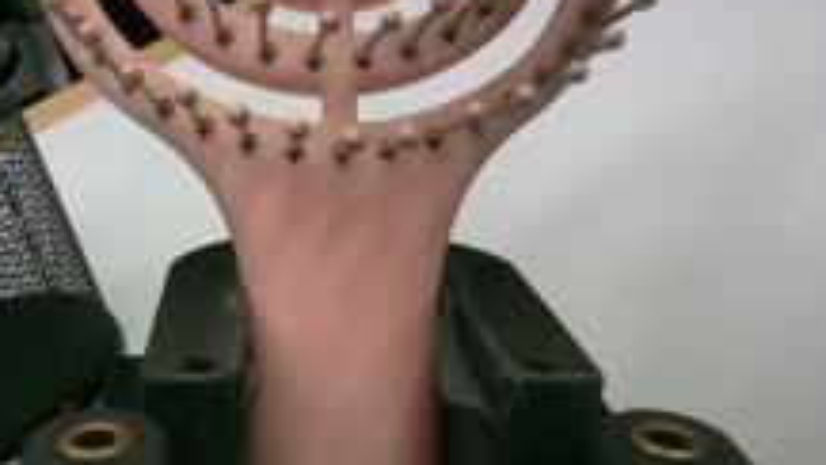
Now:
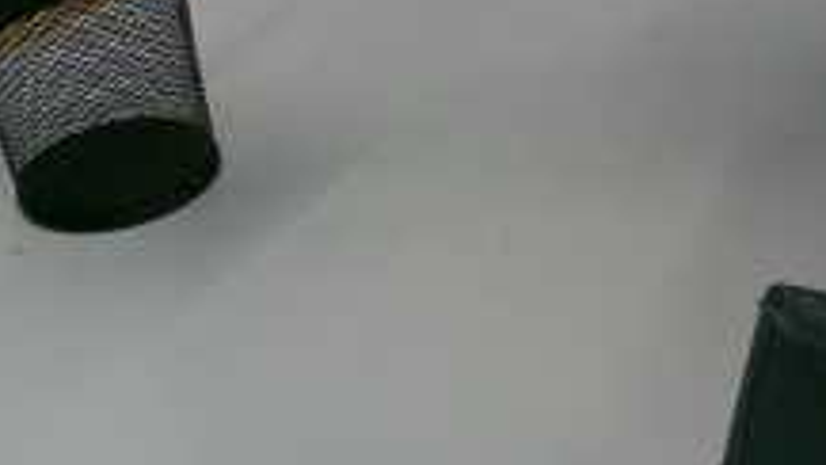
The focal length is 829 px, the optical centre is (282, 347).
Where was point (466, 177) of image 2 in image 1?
hidden
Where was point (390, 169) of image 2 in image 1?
hidden
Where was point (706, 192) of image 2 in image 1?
out of view
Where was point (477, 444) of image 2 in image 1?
out of view
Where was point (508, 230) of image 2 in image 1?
out of view
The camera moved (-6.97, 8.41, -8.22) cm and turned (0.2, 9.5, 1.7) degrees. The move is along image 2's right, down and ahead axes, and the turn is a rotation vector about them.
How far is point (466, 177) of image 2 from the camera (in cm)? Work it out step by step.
In image 1: hidden, so can't triangulate
Depth by eye ~ 30.6 cm
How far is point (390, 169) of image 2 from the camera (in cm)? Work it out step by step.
In image 1: hidden, so can't triangulate
Depth by eye ~ 31.9 cm
